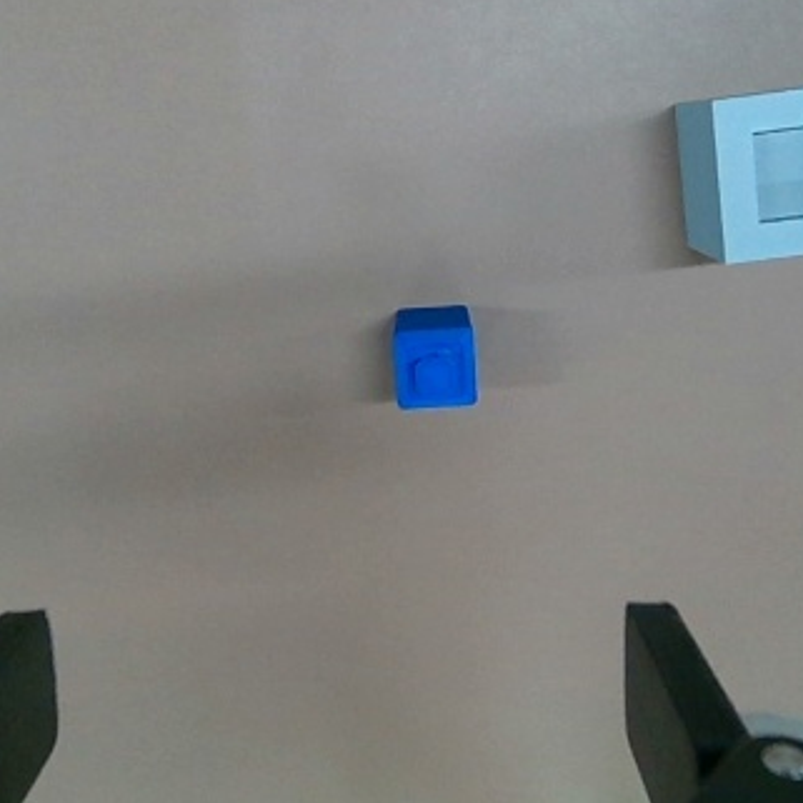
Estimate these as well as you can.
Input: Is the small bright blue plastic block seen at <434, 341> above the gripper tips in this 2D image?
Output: Yes.
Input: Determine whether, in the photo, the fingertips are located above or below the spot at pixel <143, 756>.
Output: Above.
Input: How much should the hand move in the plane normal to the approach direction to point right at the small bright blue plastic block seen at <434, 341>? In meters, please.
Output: 0.022 right, then 0.040 down
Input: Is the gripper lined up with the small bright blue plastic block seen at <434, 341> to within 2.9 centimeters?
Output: No.
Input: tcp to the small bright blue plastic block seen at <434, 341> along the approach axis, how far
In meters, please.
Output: 0.404
